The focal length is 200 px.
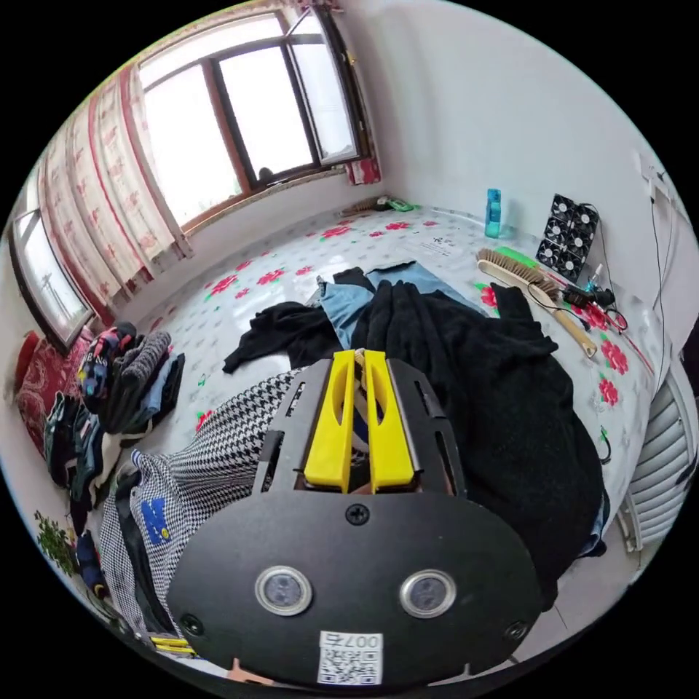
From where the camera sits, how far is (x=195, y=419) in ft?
1.515

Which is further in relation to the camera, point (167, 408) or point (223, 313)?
point (223, 313)

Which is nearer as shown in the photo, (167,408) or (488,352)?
(488,352)

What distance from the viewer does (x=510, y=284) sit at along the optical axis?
0.523 m

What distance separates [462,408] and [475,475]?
9.0 cm

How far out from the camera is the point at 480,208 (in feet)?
2.678

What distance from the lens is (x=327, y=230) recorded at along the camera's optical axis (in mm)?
1194

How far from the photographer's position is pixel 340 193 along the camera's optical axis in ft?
4.177

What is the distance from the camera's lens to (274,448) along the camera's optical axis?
69 millimetres

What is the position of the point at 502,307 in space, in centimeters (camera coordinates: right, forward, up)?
(41.3, 44.5, 13.3)

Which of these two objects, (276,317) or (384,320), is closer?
(384,320)

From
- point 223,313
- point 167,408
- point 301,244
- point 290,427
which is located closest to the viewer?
point 290,427

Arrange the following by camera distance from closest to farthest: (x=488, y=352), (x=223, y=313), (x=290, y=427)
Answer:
(x=290, y=427)
(x=488, y=352)
(x=223, y=313)

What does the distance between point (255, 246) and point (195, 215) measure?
0.555 m

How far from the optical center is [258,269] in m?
1.009

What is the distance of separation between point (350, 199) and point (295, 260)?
0.894 m

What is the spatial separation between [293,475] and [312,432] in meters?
0.019

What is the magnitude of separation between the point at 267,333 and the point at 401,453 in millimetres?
574

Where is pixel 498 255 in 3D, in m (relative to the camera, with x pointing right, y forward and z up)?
(0.553, 0.572, 0.373)

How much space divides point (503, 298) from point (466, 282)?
0.147m

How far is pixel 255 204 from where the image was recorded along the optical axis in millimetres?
1077

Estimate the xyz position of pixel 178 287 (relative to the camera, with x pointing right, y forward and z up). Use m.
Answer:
(-1.236, 1.145, 0.508)

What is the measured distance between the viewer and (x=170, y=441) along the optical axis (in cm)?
43.2
